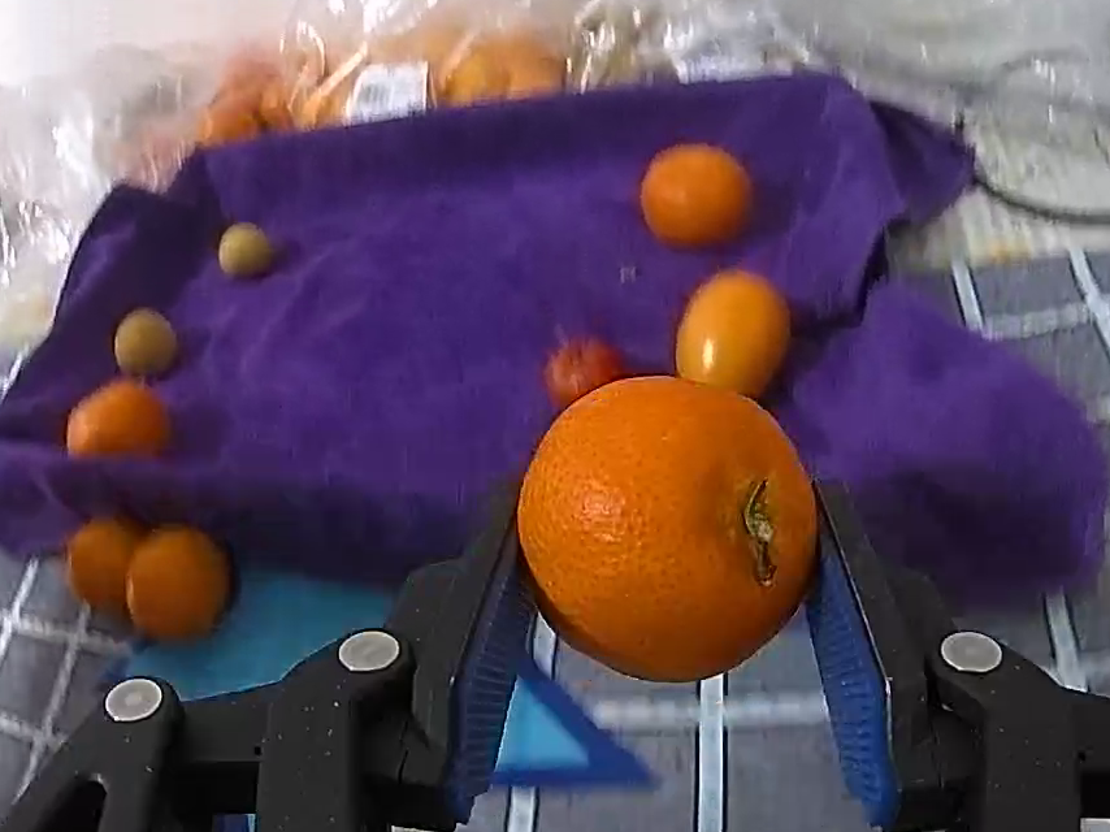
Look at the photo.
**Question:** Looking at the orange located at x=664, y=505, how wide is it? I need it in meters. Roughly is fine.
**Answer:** 0.04 m.

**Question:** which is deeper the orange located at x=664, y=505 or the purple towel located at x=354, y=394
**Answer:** The purple towel.

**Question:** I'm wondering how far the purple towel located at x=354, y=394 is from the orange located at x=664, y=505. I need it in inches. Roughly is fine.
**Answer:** 8 in.

